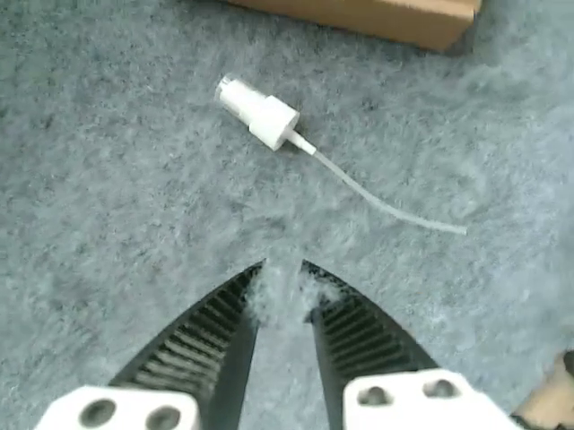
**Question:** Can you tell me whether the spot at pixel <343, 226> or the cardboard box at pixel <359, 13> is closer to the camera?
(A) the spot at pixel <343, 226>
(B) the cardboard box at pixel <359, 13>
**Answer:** B

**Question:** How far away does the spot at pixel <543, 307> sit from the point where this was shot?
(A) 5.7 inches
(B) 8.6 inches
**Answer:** B

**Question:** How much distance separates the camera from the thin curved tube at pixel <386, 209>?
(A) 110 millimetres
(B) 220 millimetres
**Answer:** B

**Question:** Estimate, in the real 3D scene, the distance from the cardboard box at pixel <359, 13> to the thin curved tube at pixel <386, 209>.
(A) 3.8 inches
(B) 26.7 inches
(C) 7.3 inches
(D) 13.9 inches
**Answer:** A

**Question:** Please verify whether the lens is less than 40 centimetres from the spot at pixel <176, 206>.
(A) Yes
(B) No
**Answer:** A

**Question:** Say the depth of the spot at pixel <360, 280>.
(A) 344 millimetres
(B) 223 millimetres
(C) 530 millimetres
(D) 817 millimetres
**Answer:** B

